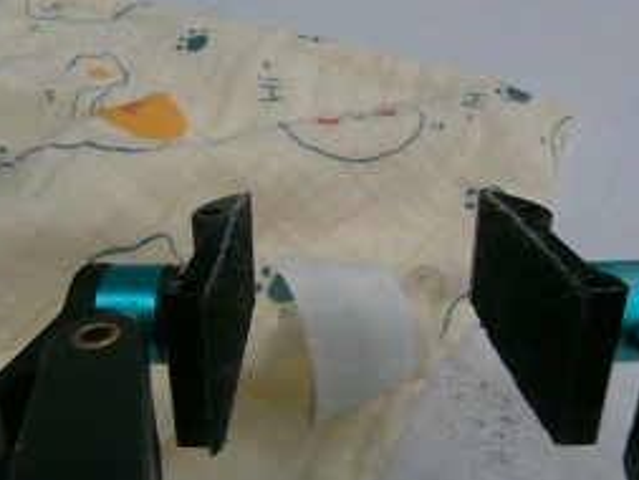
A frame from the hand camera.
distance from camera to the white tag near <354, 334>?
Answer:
Around 12.6 cm
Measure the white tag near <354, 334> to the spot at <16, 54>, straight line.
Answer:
Around 22.2 cm
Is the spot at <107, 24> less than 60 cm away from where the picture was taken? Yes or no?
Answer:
Yes
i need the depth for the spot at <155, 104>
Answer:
Around 22.2 cm
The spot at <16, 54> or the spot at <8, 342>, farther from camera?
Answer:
The spot at <16, 54>
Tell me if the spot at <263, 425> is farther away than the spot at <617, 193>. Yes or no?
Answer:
No
